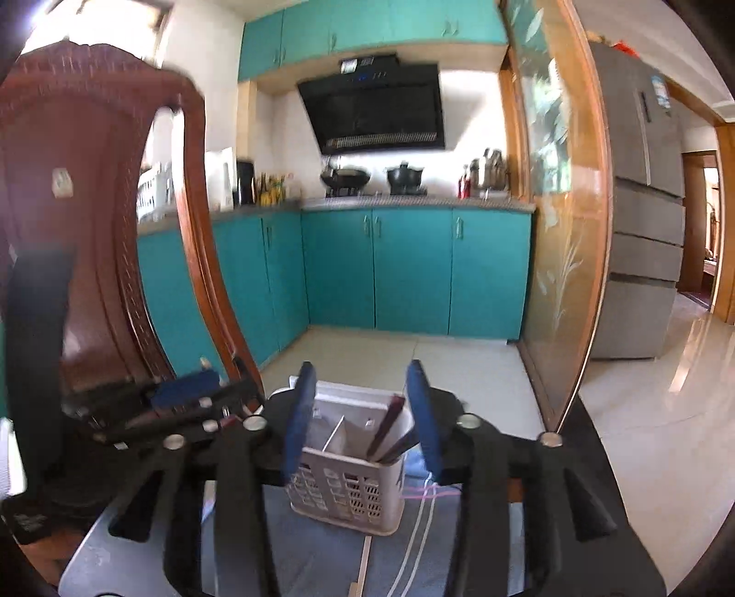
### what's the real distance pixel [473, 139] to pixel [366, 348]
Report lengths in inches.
approx 60.6 in

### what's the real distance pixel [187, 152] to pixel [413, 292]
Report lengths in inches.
approx 53.0 in

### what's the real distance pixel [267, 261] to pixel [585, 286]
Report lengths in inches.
approx 51.5 in

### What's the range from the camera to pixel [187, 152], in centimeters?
Depth: 27.3 cm.

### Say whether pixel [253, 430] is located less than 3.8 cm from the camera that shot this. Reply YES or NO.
NO

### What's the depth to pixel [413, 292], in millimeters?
Roughly 1518 mm.

